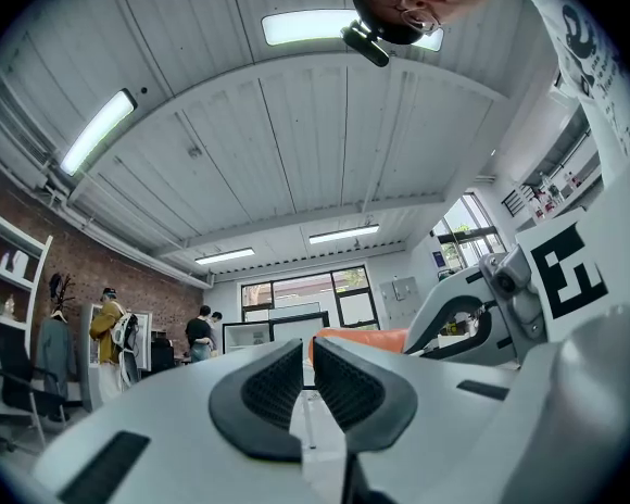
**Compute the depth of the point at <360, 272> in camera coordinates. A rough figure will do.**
approximately 173 in

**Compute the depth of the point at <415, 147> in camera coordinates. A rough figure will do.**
approximately 68 in

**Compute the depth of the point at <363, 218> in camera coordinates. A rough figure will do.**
approximately 120 in

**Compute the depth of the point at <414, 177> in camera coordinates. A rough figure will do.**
approximately 87 in

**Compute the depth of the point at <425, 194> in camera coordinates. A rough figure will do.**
approximately 102 in

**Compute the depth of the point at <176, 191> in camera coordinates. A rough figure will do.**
approximately 65 in

